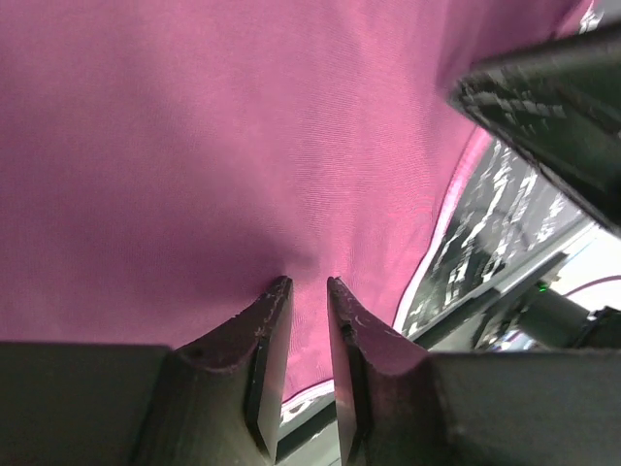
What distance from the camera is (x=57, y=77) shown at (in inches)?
2.85

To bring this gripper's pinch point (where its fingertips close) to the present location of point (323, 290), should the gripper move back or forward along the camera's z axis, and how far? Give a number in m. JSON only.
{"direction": "forward", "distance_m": 0.020}

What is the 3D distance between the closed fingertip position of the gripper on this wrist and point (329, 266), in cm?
1.6

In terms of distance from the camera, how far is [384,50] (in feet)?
0.399

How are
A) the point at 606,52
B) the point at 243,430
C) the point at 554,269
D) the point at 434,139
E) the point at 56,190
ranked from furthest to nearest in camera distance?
the point at 554,269 > the point at 434,139 > the point at 606,52 > the point at 56,190 > the point at 243,430

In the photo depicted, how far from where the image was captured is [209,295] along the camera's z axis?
126 mm

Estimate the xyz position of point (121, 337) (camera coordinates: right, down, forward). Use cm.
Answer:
(-5.7, 3.0, 11.3)

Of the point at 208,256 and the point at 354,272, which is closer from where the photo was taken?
the point at 208,256

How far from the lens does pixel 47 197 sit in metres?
0.082

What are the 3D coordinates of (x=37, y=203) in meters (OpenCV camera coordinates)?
(-0.059, -0.007, 0.081)

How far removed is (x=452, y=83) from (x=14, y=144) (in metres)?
0.146

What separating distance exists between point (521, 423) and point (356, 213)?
126 mm

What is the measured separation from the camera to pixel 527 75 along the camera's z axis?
5.00 inches

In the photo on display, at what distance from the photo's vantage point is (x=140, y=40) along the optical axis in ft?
0.254

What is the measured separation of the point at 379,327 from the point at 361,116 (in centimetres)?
7.2

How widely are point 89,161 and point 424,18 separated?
0.112 meters

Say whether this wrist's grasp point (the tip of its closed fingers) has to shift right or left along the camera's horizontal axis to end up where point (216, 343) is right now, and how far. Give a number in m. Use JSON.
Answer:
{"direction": "left", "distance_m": 0.018}

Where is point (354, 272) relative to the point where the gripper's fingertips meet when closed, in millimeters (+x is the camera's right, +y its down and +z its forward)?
(22, -3, 27)

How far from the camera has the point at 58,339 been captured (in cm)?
10.1

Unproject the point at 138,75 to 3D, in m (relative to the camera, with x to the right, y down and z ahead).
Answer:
(-0.037, -0.035, 0.080)

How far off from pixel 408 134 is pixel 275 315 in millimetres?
92

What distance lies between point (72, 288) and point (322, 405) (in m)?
0.205

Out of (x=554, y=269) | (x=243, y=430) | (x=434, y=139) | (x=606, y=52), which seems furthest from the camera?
(x=554, y=269)

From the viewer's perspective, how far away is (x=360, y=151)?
0.449ft

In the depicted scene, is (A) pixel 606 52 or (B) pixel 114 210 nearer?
(B) pixel 114 210

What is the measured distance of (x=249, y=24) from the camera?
0.091 meters

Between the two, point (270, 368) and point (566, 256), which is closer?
point (270, 368)
